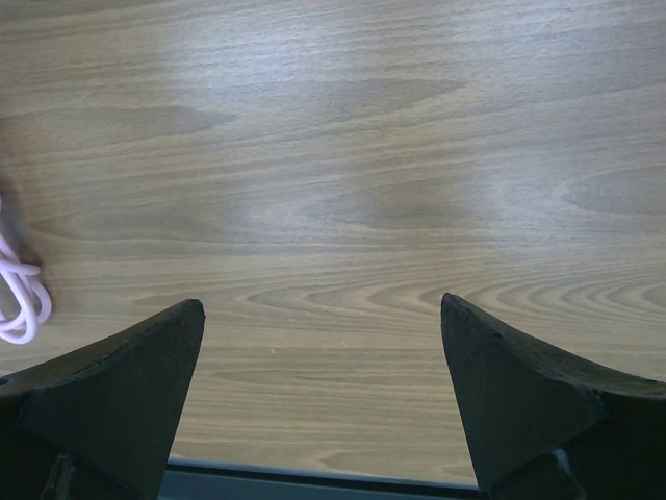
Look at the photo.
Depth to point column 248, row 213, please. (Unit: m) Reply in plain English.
Around 0.277 m.
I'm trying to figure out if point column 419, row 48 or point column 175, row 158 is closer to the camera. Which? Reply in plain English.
It looks like point column 419, row 48 is nearer.
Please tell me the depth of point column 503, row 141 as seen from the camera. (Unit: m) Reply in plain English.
About 0.232 m.
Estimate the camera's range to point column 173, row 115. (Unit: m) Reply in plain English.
Close to 0.257 m.
